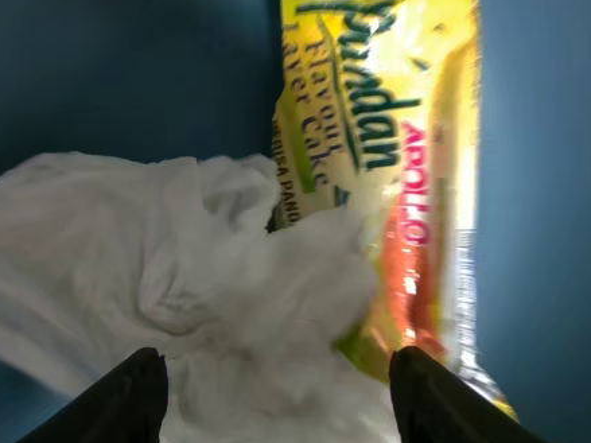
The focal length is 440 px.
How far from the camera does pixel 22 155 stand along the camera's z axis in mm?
96

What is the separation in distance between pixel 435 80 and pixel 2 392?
12.3 centimetres

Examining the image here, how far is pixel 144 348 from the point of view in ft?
0.30

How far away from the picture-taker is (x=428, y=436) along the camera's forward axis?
0.08 m

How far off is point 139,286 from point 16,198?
0.03 m

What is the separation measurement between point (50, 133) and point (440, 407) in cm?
9.9

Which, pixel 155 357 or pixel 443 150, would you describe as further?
pixel 443 150

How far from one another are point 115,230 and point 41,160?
2.3 cm

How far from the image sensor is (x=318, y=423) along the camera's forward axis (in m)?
0.10

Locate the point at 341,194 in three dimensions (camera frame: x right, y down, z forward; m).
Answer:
(0.011, -0.006, 0.105)

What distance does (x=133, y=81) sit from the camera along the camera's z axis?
10.5 centimetres

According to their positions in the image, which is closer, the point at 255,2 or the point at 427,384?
the point at 427,384

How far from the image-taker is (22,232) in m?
0.09

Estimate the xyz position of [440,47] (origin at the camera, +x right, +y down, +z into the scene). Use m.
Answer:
(0.035, -0.042, 0.106)

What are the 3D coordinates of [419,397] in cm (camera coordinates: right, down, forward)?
(2.3, 3.2, 8.1)

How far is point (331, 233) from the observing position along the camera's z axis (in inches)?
3.94

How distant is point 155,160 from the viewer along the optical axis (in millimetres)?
105

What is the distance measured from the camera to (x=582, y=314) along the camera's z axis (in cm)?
11.6

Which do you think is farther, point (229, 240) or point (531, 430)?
point (531, 430)

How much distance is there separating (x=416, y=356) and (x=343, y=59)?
0.07 metres
